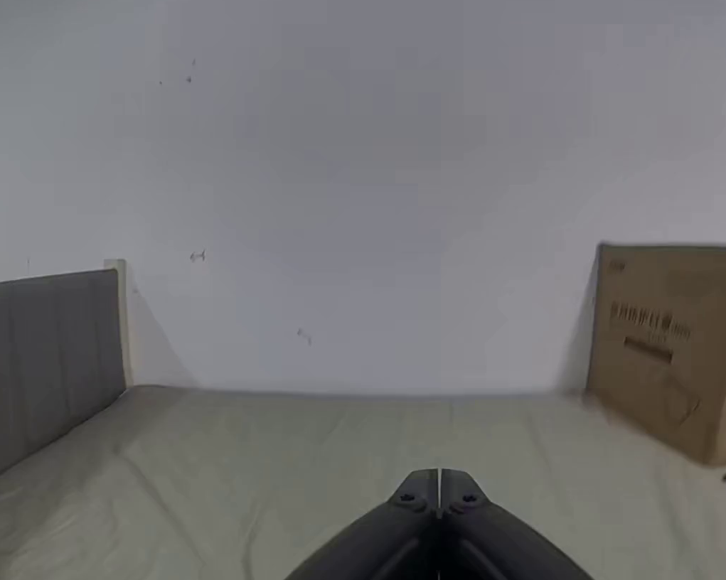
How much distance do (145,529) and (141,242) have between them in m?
0.90

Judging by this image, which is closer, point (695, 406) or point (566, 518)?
point (566, 518)

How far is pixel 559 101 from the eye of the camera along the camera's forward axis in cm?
111.2

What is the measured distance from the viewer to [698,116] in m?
1.08

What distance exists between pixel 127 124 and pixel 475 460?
1385 mm

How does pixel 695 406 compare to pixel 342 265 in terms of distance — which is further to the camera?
pixel 342 265

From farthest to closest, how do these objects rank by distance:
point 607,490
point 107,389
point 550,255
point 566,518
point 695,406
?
1. point 550,255
2. point 107,389
3. point 695,406
4. point 607,490
5. point 566,518

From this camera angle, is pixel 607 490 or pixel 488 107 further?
pixel 488 107

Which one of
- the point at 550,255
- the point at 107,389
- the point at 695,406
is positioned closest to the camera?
the point at 695,406

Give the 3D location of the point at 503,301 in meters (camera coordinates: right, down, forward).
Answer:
(0.425, 0.033, 1.177)

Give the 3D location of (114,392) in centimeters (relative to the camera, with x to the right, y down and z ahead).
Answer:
(-75.0, 29.1, 105.2)

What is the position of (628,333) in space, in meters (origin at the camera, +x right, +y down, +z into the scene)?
(0.755, 0.124, 0.982)

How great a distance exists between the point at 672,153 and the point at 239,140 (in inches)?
58.09

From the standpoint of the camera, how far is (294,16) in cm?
109.9

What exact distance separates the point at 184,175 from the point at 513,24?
45.37 inches

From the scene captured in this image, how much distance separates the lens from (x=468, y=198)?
3.775 ft

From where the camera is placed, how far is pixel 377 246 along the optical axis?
116.5 cm

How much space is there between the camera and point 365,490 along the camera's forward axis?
664mm

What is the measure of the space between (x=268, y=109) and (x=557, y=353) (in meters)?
1.19

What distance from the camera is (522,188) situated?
114.5 cm

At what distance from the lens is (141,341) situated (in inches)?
46.57

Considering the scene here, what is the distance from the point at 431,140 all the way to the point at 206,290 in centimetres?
80.3

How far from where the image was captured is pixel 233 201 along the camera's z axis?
1.16 meters
